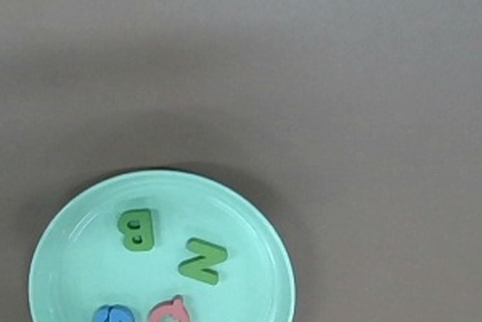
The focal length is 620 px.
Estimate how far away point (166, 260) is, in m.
0.480
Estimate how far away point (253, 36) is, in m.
0.443
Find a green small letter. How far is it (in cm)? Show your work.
Location: (137, 222)
Opposite edges: (135, 210), (135, 251)
Span in pixels = 251 - 210 = 41 px
Physical span ≈ 3.2 cm
Distance from the camera = focal length · physical span / span in pixels = 620 · 3.2 / 41 = 48.4 cm
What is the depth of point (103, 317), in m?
0.483
